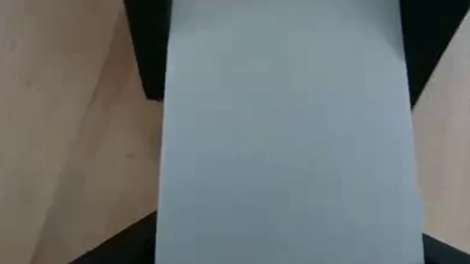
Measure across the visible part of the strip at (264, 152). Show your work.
Real size ≈ 4.8 cm
Edges: (162, 152), (413, 152)
Size in pixels = 413 − 162 = 251 px
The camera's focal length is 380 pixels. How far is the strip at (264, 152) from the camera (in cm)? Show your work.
Depth = focal length × real size ÷ size in pixels = 380 × 4.8 ÷ 251 = 7.3 cm
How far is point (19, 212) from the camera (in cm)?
11.2
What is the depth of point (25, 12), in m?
0.126
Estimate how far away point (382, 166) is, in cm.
7.3
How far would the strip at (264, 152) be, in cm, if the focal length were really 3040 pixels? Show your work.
Depth = focal length × real size ÷ size in pixels = 3040 × 4.8 ÷ 251 = 58.1 cm
